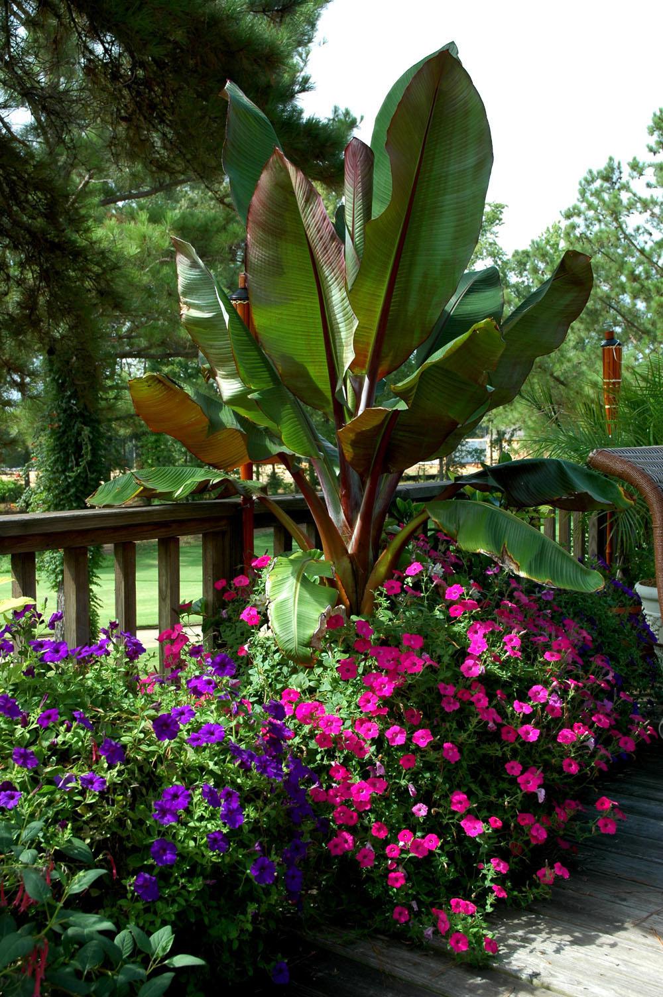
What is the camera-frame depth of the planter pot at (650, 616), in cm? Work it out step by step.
Edges: (640, 582), (662, 645)
Real size across the view ≈ 32.5 cm
Size in pixels = sqrt((662 - 640)^2 + (645 - 582)^2) = 67 px
Focal length ≈ 850 px
Distance from the camera = focal length * real size / size in pixels = 850 * 32.5 / 67 = 412.3 cm
